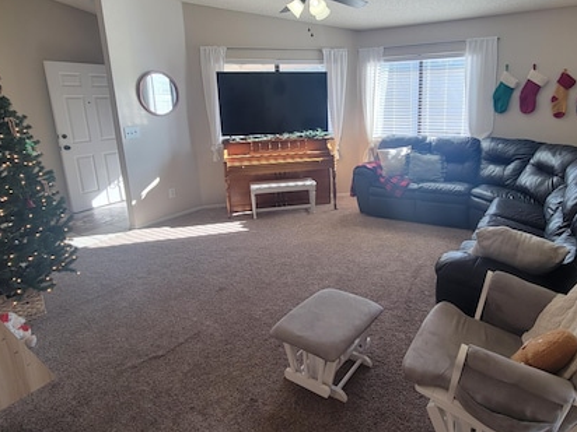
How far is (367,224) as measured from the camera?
413cm

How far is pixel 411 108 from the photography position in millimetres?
4809

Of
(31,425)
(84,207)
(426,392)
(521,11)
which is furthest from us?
(84,207)

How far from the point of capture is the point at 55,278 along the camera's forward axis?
10.9ft

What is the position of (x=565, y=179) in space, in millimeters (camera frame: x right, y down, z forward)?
(2374, -310, 2820)

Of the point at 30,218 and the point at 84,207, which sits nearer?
the point at 30,218

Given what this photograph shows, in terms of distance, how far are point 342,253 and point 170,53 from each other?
3.07m

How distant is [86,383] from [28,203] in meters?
1.26

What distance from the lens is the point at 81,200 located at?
5178 mm

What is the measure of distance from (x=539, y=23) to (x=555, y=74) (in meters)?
0.62

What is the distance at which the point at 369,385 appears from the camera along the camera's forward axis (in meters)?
1.87

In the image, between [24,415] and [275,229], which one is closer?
[24,415]

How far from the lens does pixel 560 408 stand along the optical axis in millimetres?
1006

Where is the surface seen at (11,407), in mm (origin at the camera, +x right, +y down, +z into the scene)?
(-1267, 886, 2004)

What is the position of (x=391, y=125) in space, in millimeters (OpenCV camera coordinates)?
(1499, -1313, 5012)

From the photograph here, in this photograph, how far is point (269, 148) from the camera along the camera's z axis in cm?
462

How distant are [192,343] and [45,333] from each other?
97 cm

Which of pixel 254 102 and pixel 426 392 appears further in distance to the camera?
pixel 254 102

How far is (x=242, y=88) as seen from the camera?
175 inches

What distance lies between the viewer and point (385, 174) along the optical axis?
14.0ft

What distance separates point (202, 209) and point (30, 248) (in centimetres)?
247

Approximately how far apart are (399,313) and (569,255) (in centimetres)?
108

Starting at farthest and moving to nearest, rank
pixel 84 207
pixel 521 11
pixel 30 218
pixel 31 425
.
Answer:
1. pixel 84 207
2. pixel 521 11
3. pixel 30 218
4. pixel 31 425
